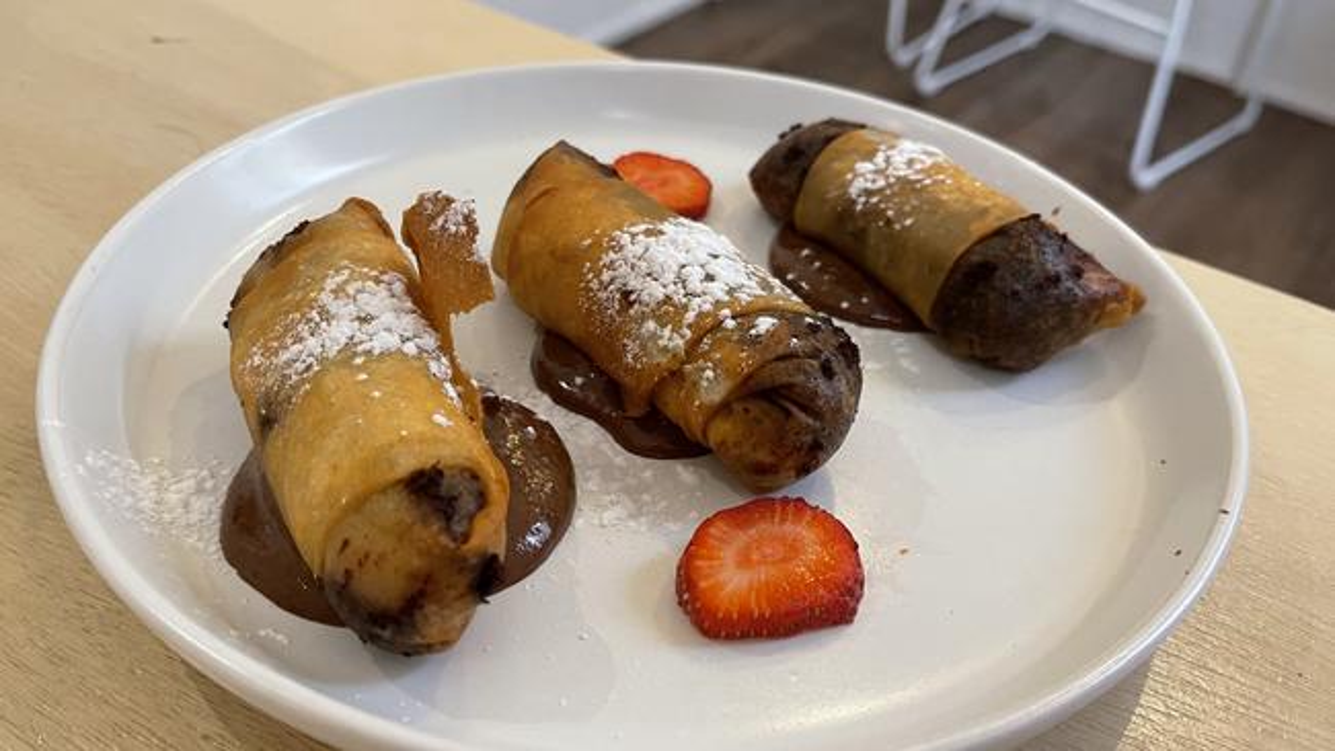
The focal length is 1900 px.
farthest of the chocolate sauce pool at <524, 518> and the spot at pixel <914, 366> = The spot at pixel <914, 366>.
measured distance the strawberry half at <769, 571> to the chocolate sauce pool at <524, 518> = 4.8 centimeters.
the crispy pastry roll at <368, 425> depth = 33.8 centimeters.
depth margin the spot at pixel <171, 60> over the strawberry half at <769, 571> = 15.2 centimeters.
